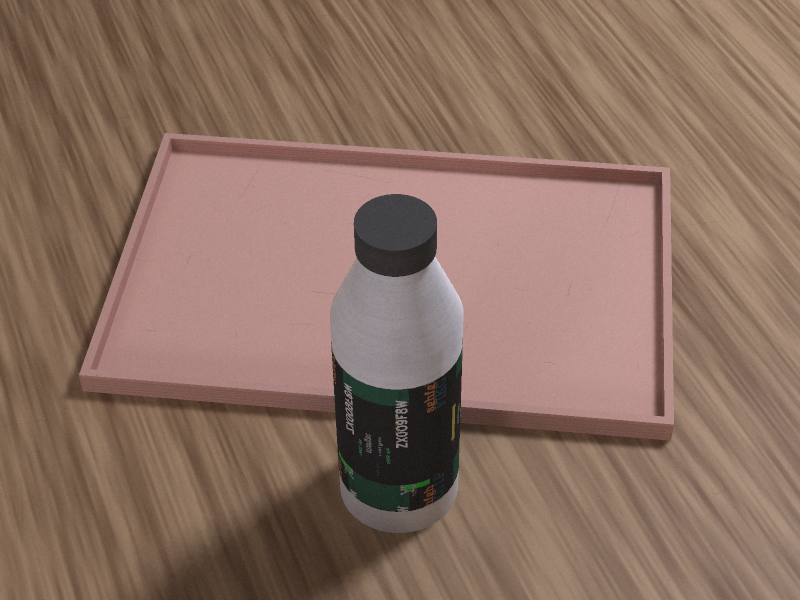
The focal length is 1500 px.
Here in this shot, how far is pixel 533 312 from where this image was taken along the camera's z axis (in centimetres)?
71.5

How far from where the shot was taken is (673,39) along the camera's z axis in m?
0.872

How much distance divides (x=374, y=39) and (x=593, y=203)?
18.7 cm

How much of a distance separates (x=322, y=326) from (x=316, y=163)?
0.390 ft

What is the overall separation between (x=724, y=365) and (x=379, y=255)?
232mm

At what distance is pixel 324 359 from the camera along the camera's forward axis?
0.695m

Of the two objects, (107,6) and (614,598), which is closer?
(614,598)

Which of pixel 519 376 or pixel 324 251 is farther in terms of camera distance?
pixel 324 251

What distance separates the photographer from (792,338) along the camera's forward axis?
706 millimetres

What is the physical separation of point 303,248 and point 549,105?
176mm

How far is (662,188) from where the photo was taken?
2.507ft

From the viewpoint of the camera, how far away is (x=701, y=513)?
0.635 metres

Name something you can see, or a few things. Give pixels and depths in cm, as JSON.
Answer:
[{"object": "tray", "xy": [285, 247], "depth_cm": 74.8}]

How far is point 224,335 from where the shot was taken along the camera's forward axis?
0.706 metres

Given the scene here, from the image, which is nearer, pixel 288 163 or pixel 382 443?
pixel 382 443

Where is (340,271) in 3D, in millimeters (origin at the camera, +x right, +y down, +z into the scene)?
(-29, -14, 735)

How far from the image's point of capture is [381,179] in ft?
2.569

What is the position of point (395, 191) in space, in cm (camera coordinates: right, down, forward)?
(-0.2, -5.6, 77.6)
